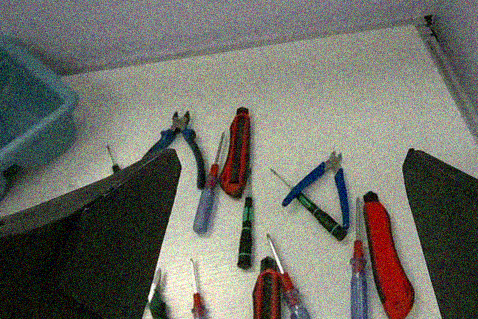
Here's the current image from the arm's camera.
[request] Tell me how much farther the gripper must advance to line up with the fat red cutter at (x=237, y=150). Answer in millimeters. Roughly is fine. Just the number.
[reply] 236
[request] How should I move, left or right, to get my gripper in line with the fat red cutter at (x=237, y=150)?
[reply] left
